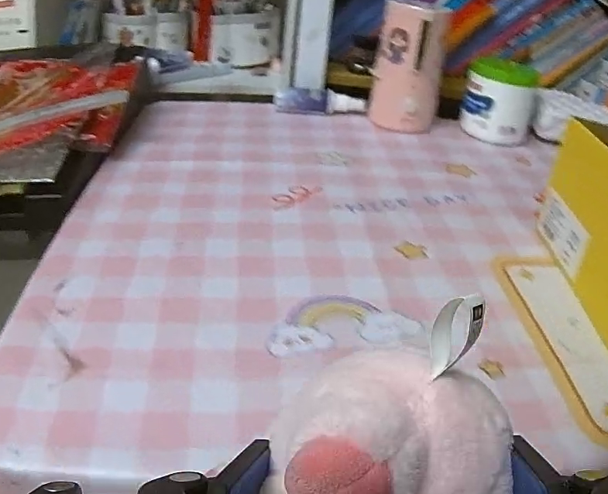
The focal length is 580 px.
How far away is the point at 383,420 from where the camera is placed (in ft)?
0.38

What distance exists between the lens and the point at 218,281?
423 mm

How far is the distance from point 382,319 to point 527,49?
64.5 centimetres

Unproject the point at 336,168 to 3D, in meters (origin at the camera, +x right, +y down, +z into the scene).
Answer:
(0.033, -0.083, 0.608)

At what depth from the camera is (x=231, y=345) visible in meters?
0.36

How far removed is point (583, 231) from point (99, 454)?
389 millimetres

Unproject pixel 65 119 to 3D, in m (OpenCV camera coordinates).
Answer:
(-0.239, -0.129, 0.534)

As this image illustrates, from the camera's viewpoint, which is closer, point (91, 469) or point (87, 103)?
point (91, 469)

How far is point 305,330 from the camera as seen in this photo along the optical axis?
0.38m

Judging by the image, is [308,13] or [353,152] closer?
[353,152]

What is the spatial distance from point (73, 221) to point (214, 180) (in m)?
0.15

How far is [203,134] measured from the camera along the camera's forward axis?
67.2 cm

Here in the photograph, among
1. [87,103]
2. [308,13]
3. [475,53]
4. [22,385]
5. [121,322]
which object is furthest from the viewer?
[475,53]

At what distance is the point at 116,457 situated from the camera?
28.2 centimetres

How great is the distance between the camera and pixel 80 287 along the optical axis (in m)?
0.41

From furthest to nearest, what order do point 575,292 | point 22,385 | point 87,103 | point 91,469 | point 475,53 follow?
point 475,53 > point 87,103 > point 575,292 > point 22,385 > point 91,469

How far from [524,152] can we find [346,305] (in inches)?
17.37

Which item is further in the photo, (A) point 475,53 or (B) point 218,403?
(A) point 475,53

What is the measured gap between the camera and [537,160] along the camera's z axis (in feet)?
2.29

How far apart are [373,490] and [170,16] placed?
92.5 cm

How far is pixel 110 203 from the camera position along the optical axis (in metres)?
0.52

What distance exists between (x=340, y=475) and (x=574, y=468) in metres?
0.24

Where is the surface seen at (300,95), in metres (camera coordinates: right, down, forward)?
(-0.009, -0.198, 0.743)
